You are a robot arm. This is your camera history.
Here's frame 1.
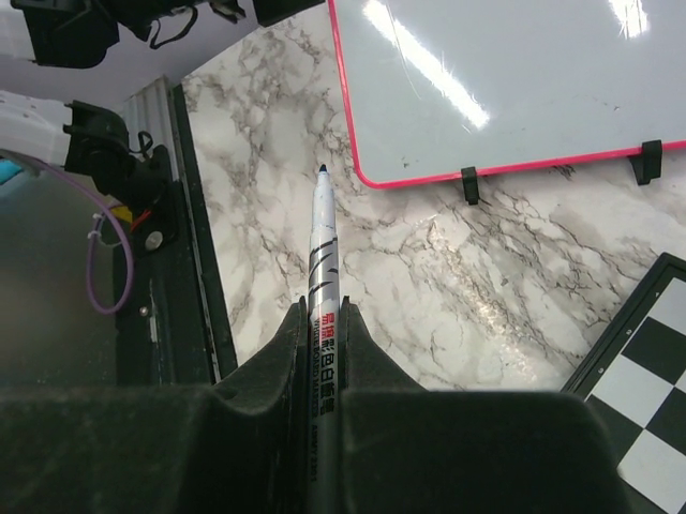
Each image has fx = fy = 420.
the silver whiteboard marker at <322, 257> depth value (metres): 0.138
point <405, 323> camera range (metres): 0.390
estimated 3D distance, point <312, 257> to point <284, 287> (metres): 0.326
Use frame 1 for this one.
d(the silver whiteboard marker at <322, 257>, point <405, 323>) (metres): 0.267
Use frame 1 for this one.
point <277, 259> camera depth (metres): 0.481
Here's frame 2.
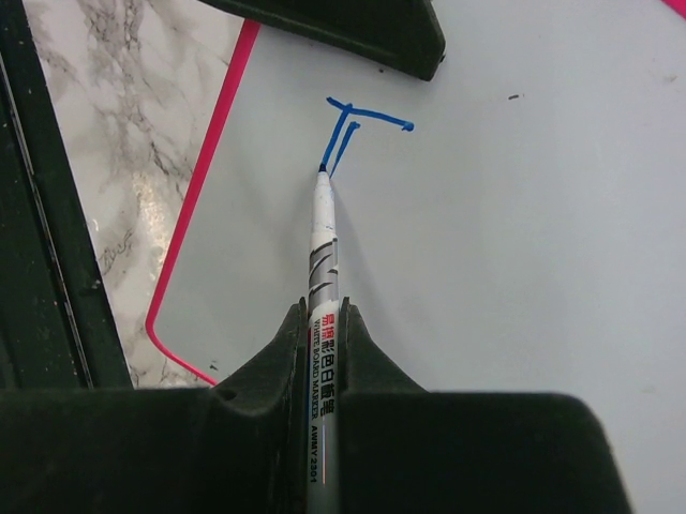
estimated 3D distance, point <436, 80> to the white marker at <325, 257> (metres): 0.069
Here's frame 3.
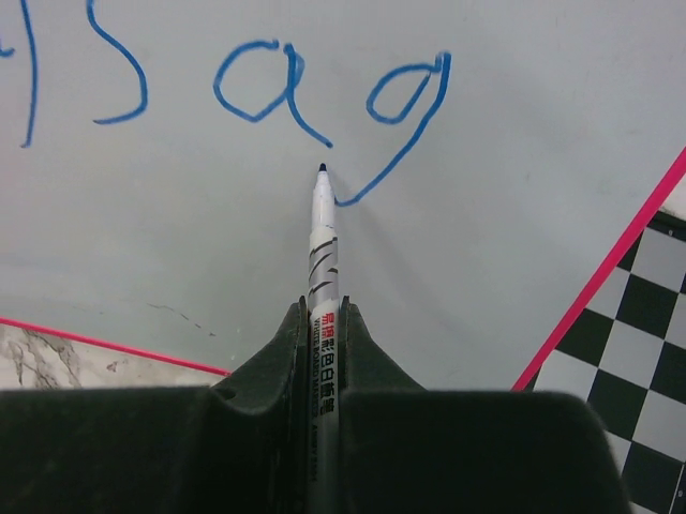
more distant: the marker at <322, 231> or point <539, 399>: marker at <322, 231>
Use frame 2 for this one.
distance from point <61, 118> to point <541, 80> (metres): 0.364
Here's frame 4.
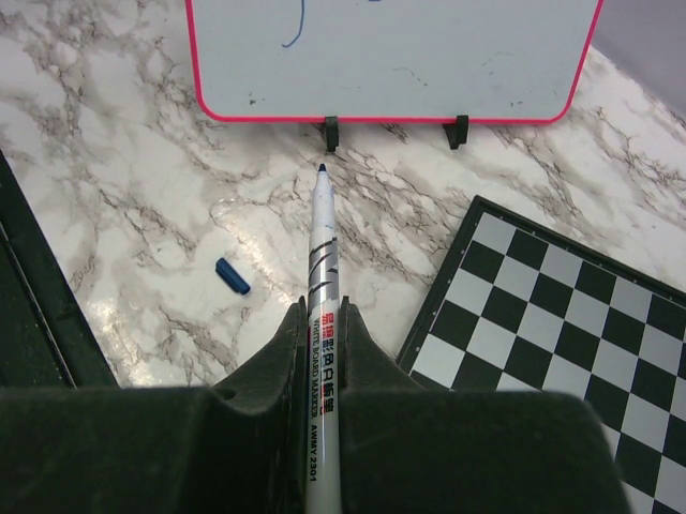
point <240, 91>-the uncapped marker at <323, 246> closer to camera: uncapped marker at <323, 246>
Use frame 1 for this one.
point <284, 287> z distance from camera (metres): 0.461
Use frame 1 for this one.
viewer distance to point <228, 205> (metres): 0.553
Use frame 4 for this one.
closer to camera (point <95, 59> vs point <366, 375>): point <366, 375>
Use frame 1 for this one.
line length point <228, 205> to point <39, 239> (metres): 0.387
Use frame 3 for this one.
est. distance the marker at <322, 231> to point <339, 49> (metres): 0.064
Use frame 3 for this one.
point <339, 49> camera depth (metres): 0.147
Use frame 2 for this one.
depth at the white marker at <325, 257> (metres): 0.140
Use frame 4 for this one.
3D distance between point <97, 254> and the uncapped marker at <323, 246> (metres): 0.356
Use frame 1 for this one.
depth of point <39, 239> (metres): 0.694
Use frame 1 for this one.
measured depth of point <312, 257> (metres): 0.141
